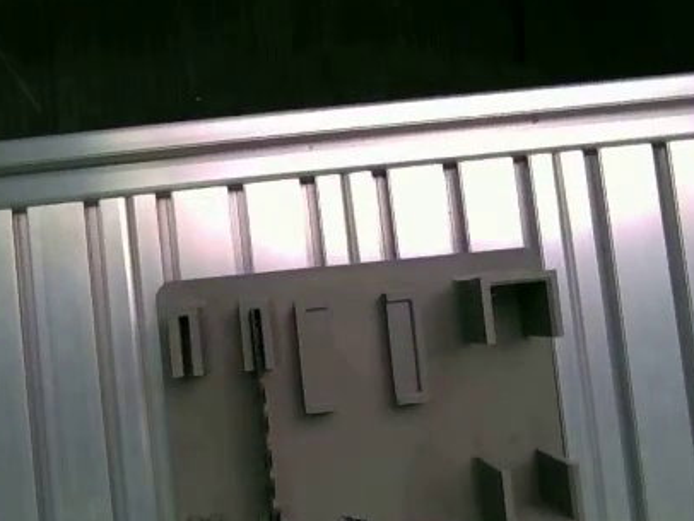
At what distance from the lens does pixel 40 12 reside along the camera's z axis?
3.784 ft

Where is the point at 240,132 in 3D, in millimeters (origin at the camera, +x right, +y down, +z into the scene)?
(-59, -70, 369)

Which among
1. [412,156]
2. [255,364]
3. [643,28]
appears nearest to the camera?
[255,364]

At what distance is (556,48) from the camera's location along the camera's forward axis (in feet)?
4.11

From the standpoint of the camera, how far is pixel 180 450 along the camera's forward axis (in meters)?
0.35

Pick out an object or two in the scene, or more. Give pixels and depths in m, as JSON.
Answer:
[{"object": "grey fixture", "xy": [433, 439], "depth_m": 0.362}]

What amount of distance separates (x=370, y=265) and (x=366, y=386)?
0.06 metres

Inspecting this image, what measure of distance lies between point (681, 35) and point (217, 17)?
83.7 cm

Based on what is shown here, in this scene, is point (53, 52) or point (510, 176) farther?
point (53, 52)

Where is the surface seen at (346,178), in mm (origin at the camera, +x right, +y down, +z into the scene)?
(-1, -45, 377)

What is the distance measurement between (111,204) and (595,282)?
0.886 feet

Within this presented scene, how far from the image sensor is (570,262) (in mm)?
387

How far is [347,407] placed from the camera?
35.8 centimetres

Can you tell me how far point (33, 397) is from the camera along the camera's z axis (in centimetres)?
34.6

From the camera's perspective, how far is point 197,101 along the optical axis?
3.838 ft

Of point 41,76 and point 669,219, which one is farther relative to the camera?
point 41,76

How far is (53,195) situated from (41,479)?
153 millimetres

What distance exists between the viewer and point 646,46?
50.25 inches
